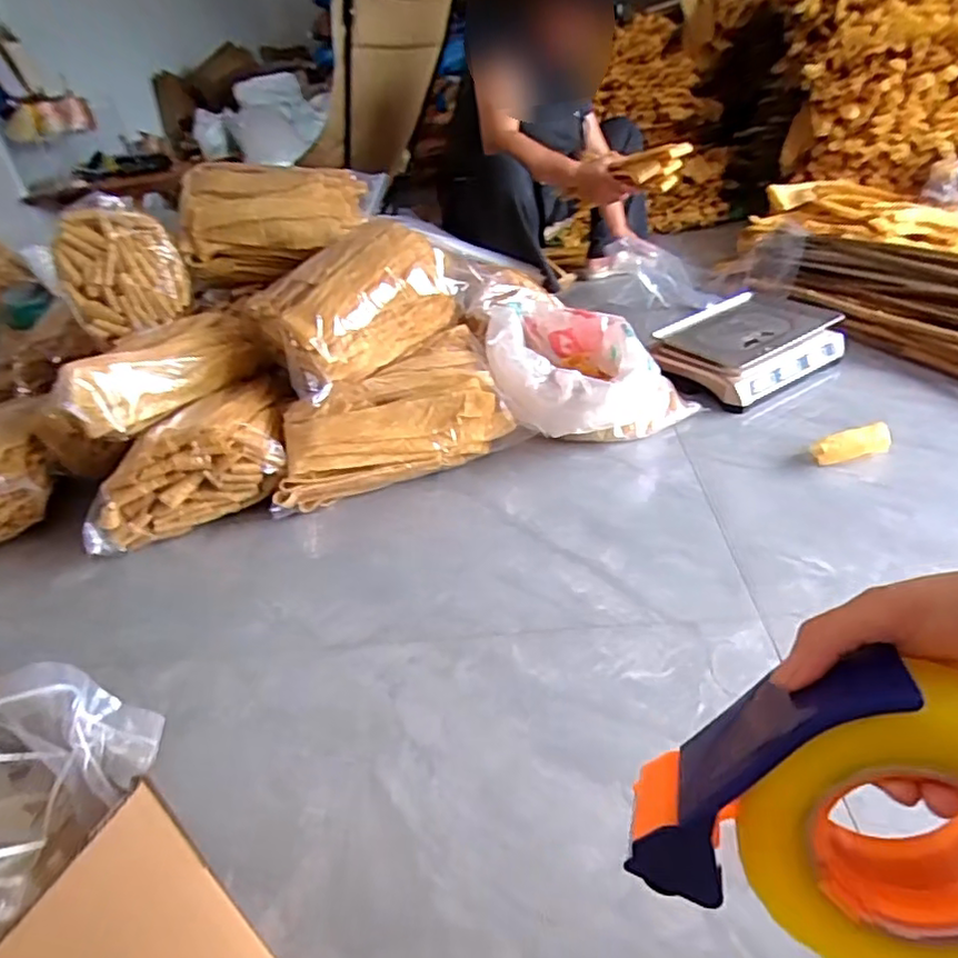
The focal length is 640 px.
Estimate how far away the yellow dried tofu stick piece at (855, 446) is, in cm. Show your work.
Edge pixels: (811, 454), (891, 435)
Real span ≈ 14.0 cm
Apparent span = √((891 − 811)² + (454 − 435)²) = 82 px
Depth = focal length × real span / apparent span = 640 × 14.0 / 82 = 109.3 cm
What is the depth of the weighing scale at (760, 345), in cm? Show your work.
Edge pixels: (667, 373), (837, 313)
Real span ≈ 39.8 cm
Apparent span = √((837 − 667)² + (373 − 313)²) = 180 px
Depth = focal length × real span / apparent span = 640 × 39.8 / 180 = 141.5 cm
